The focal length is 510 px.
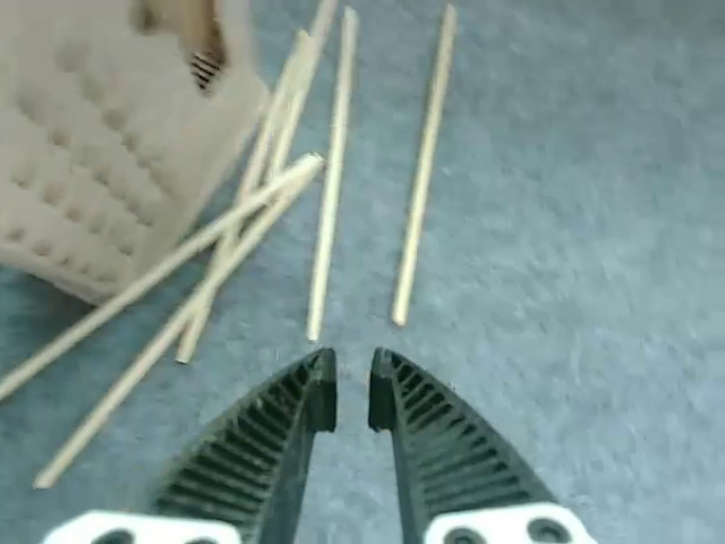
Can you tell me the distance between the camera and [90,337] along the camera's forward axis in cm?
24.2

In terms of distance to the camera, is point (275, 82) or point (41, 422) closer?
point (41, 422)

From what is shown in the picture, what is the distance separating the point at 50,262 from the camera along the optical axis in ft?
0.604

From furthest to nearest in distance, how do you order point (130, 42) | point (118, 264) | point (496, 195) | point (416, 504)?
point (496, 195) → point (118, 264) → point (130, 42) → point (416, 504)

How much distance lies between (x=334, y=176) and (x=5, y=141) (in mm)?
159

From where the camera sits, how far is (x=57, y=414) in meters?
0.230

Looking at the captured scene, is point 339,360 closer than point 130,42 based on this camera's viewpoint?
No

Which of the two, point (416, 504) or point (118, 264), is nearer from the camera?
point (416, 504)

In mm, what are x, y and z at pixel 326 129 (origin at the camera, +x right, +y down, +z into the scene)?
(-27, -80, 286)

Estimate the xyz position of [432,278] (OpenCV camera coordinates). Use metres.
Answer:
(0.029, 0.003, 0.263)

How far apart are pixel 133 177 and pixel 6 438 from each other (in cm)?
13.2

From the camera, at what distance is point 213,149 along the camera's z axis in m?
0.250

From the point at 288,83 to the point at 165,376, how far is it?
0.568ft

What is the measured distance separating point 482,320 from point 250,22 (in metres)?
0.221

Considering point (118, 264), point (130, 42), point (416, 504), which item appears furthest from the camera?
point (118, 264)

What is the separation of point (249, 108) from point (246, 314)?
4.30 inches

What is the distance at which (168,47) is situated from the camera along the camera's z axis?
0.612 feet

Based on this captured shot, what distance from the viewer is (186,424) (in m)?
0.233

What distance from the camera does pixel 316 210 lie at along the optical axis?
0.886 feet

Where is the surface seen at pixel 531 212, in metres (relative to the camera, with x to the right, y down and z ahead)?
(0.085, -0.033, 0.278)

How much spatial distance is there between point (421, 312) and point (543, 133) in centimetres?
12.9

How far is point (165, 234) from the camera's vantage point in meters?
0.246

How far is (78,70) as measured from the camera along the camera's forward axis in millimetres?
153
